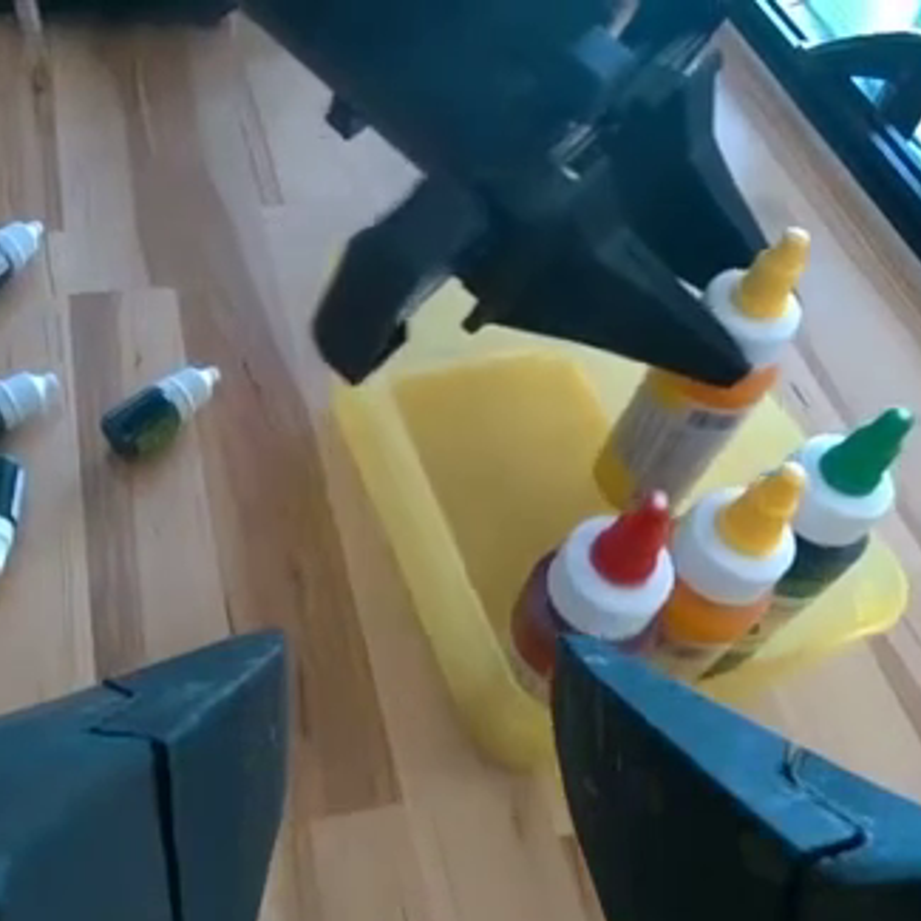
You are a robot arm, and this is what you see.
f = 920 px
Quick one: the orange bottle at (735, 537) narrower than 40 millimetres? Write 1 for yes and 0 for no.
1
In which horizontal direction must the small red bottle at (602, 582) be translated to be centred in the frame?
left
